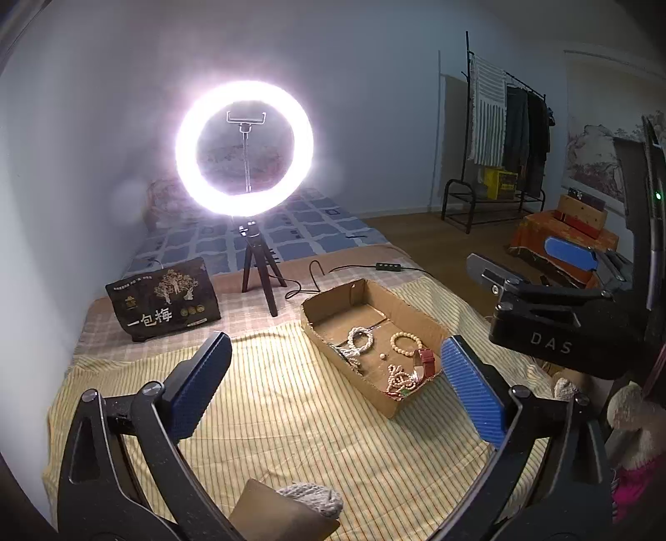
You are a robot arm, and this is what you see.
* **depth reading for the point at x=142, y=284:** 16 in
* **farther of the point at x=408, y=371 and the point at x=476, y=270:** the point at x=408, y=371
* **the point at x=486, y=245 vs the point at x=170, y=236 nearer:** the point at x=170, y=236
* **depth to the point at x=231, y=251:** 34 in
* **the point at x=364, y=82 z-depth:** 61 in
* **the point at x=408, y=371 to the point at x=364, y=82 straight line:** 76 in
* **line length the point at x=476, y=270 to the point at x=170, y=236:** 47 in
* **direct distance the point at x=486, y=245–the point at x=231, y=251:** 67 in
